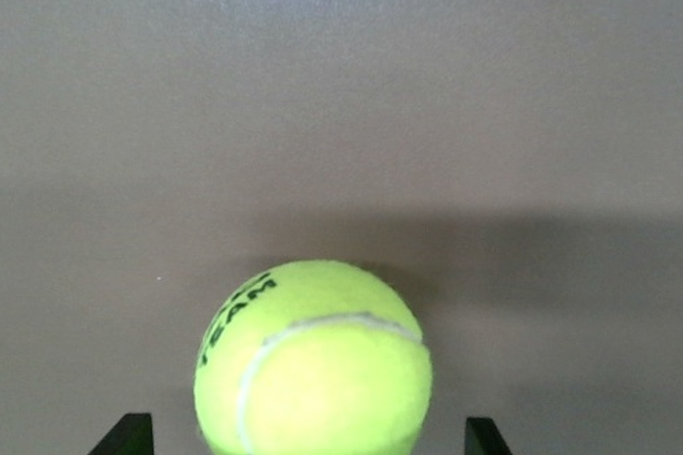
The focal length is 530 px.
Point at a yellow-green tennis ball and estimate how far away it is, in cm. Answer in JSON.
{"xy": [313, 384], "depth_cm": 11.9}
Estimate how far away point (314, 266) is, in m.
0.14
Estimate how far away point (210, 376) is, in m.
0.13
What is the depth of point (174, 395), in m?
0.18
